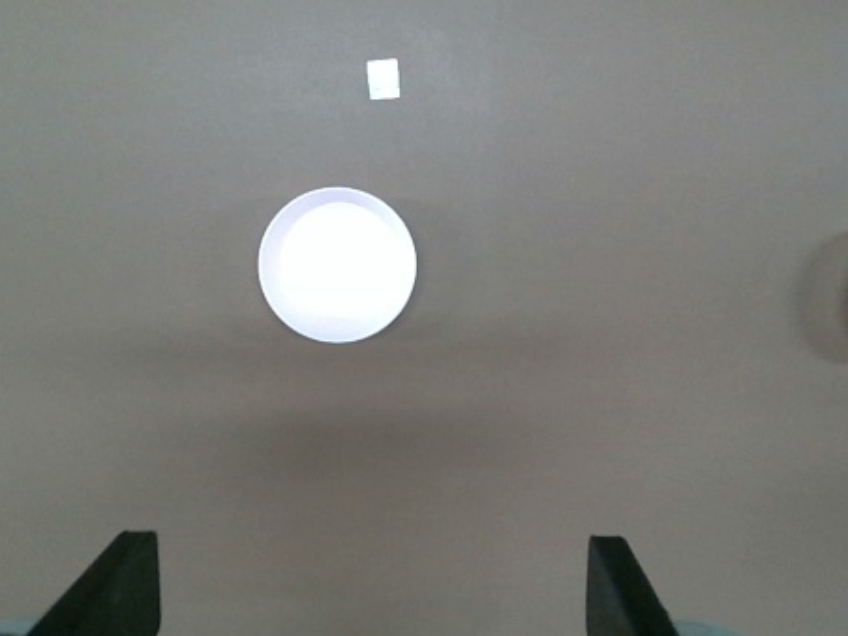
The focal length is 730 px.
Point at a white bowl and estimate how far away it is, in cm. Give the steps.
Location: (334, 252)
Opposite edges: (337, 188), (337, 342)
Apparent span = 342 − 188 = 154 px
True span ≈ 12.0 cm
Depth = focal length × true span ÷ apparent span = 730 × 12.0 ÷ 154 = 56.9 cm
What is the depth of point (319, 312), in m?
0.589
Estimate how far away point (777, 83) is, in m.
0.606
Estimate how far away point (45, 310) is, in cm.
58.4
